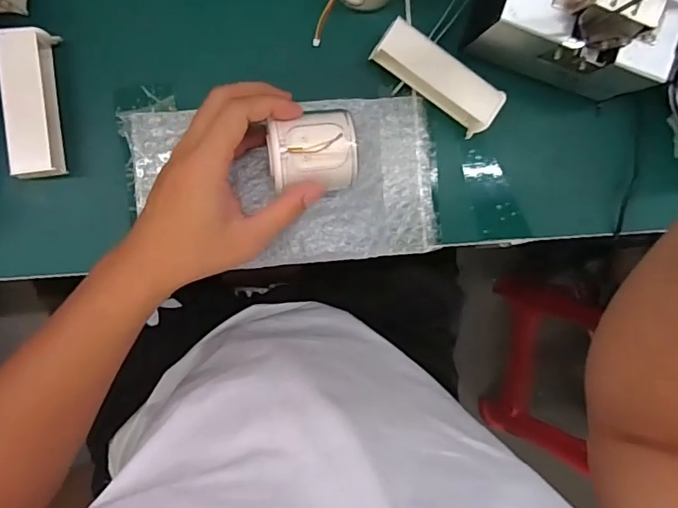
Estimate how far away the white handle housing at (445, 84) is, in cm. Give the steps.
Endpoints: (381, 37), (494, 120)
True size ≈ 10.7 cm
Size in the image = √((494 - 381)² + (120 - 37)²) = 140 px
Focal length ≈ 510 px
Distance = focal length · true size / size in the image = 510 · 10.7 / 140 = 39.0 cm
